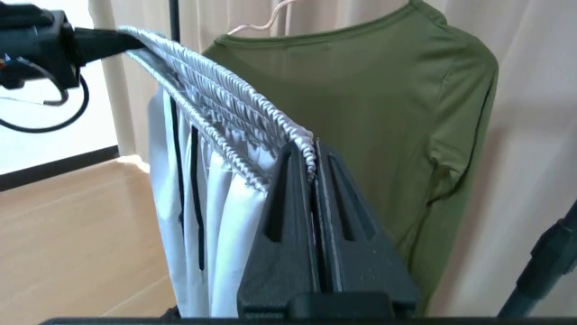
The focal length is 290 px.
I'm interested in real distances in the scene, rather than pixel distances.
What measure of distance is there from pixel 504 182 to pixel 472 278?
0.24 metres

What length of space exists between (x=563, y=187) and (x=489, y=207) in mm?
115

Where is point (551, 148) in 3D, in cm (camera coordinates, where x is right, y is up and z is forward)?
(43.5, 2.4, 47.4)

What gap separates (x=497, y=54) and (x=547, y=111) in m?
0.12

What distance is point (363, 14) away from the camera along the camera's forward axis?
53.0 cm

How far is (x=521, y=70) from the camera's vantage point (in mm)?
449

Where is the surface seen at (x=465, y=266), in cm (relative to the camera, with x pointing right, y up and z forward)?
(39.7, -22.8, 64.1)

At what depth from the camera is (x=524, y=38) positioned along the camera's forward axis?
16.94 inches

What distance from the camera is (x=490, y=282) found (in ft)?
2.06

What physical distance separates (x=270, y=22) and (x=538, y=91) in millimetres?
490

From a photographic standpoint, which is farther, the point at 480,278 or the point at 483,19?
the point at 480,278

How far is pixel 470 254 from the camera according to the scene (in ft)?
2.05

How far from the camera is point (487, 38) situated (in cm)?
45.2

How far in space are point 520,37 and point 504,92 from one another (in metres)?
0.08

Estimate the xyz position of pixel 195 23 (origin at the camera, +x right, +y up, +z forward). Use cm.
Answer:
(-22.5, 34.6, 72.5)

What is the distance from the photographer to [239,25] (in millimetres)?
669

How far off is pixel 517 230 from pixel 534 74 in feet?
0.96

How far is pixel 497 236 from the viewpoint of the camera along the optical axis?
57.8cm

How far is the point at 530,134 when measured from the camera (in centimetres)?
48.0

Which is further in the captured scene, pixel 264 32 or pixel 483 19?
pixel 264 32

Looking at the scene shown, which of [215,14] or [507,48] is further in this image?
[215,14]
